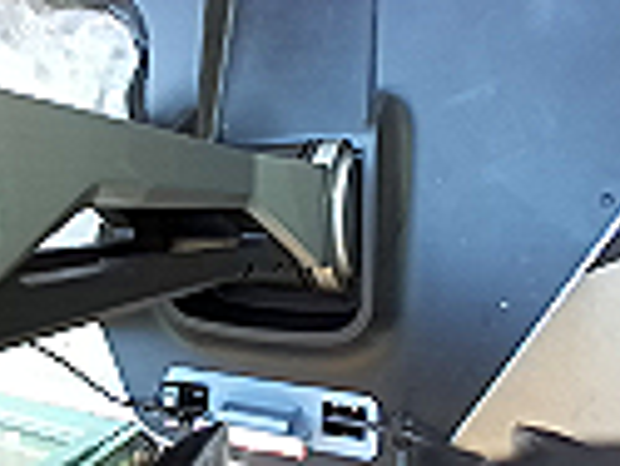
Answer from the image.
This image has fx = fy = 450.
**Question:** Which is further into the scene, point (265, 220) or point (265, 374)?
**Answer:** point (265, 374)

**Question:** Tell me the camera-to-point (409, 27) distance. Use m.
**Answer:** 0.390

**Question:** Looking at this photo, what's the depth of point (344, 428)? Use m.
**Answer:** 0.382

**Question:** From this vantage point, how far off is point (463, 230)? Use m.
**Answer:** 0.362

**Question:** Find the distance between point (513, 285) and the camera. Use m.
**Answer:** 0.349

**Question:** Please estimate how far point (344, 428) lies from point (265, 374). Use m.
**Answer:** 0.088

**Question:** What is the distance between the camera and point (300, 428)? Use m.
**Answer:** 0.395

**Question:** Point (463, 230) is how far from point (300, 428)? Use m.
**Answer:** 0.223

